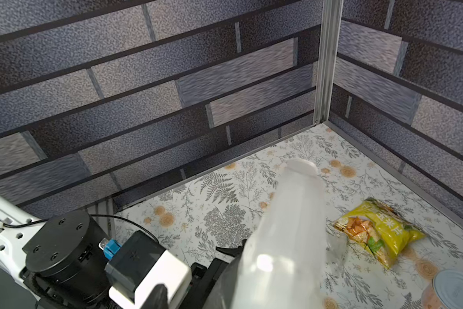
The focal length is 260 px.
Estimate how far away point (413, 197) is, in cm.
61.8
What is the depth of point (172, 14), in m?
0.569
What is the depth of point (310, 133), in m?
0.842
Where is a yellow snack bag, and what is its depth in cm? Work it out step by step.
Position in the image: (373, 226)
Endpoints: (364, 248), (394, 210)
Span in pixels = sqrt((394 - 364)^2 + (248 - 210)^2) = 48 px
True span: about 10.2 cm
Depth = focal length * true span / span in pixels = 260 * 10.2 / 48 = 55.2 cm
